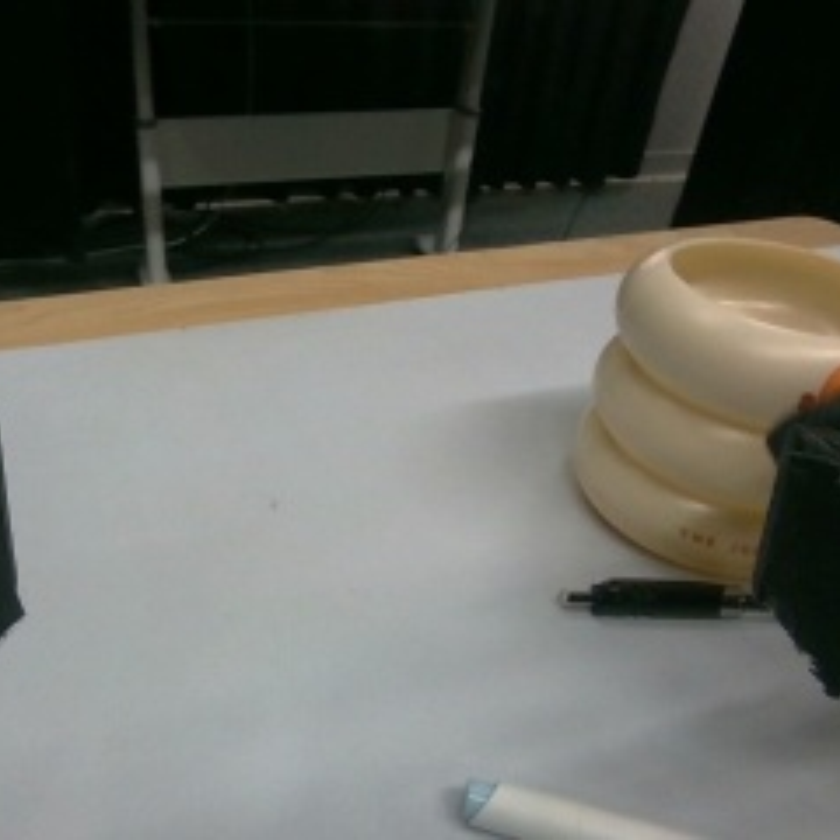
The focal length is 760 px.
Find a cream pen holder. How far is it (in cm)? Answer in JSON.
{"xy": [761, 323], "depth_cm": 23.2}
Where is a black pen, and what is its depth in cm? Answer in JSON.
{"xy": [624, 596], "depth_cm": 26.0}
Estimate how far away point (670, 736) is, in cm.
22.5
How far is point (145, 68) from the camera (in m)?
1.496
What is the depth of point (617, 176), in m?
2.506
